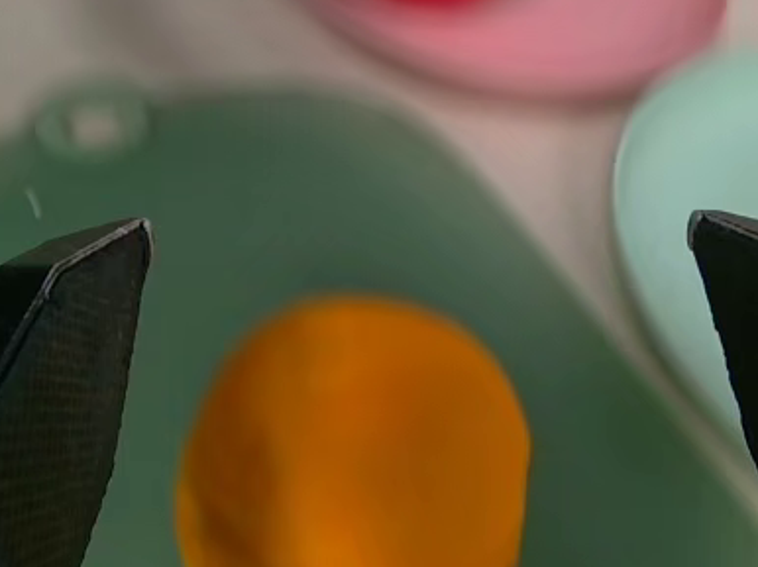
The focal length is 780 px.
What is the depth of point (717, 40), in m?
0.322
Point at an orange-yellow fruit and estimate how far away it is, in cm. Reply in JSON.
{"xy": [352, 487], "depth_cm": 14.0}
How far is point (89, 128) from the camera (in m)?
0.253
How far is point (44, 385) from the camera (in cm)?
7.0
